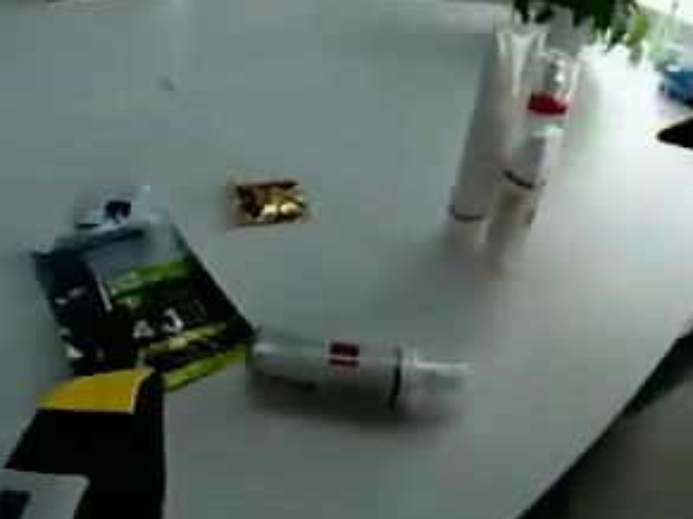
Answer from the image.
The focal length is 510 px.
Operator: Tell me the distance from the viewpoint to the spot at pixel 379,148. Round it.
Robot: 54 cm
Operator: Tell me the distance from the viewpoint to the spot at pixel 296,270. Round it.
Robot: 37 cm
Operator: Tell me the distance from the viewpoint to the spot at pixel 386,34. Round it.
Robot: 96 cm
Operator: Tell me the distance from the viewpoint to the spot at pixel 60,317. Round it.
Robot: 29 cm
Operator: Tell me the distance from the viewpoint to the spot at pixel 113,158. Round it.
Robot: 45 cm
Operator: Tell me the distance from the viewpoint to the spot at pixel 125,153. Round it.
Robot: 46 cm
